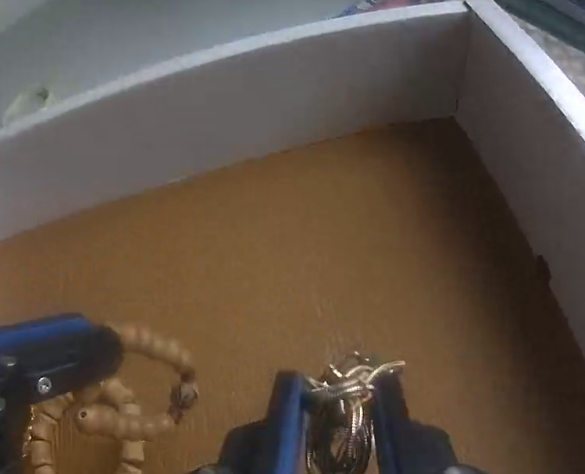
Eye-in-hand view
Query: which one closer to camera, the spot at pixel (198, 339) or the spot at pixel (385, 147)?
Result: The spot at pixel (198, 339)
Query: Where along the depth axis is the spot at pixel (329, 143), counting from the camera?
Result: Roughly 343 millimetres
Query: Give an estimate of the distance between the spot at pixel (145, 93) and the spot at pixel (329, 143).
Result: Roughly 136 millimetres
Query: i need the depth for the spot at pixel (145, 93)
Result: Roughly 279 millimetres
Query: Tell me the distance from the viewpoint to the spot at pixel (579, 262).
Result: Roughly 217 millimetres
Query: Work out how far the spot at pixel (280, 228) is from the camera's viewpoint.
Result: Roughly 308 millimetres
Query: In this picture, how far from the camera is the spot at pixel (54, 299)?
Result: Roughly 309 millimetres
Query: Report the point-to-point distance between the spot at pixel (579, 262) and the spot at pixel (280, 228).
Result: Roughly 181 millimetres
